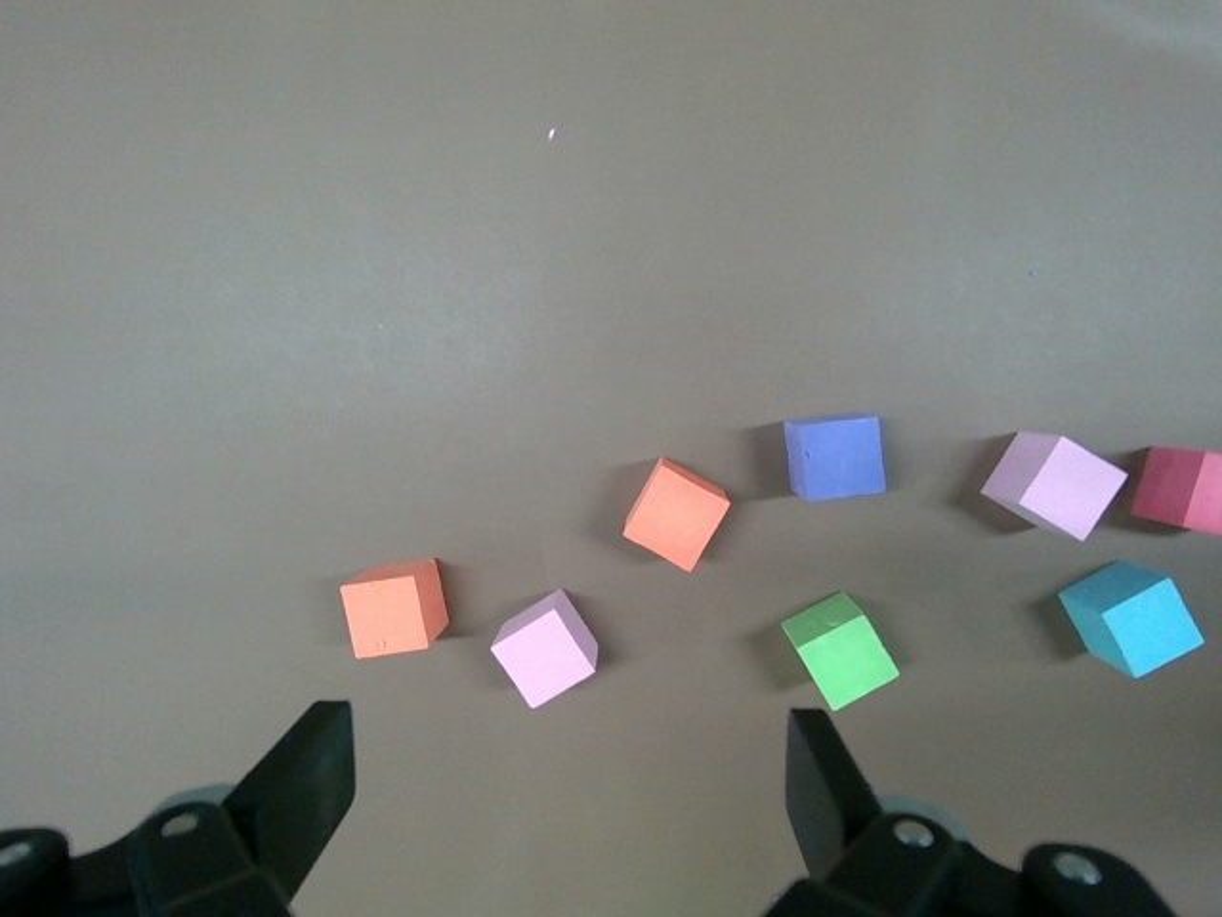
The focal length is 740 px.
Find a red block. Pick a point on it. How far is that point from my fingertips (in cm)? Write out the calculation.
Where the fingertips would meet: at (570, 746), depth ≈ 16.4 cm
Red block: at (1184, 490), depth ≈ 56.4 cm
Forward = object depth - fingertip depth = 56.4 - 16.4 = 40.0 cm
Right of the fingertips ≈ 44.7 cm
Down from the fingertips ≈ -4.4 cm
Distance = √(forward² + right² + down²) = √(40.0² + 44.7² + (-4.4)²) = 60.1 cm
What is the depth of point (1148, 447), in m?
0.611
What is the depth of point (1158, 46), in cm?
57.3
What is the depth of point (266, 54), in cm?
58.6
